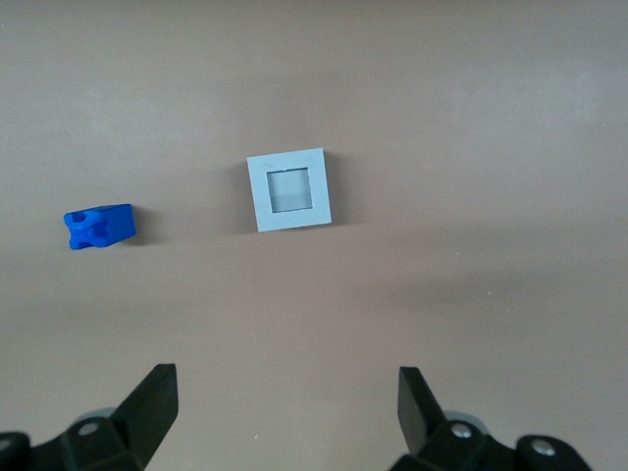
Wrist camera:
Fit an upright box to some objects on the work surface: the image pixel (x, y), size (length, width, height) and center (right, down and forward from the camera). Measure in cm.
1. blue plastic block: [101, 227], [5.0, 4.7, 8.9], [-27.4, -1.5, 49.5] cm

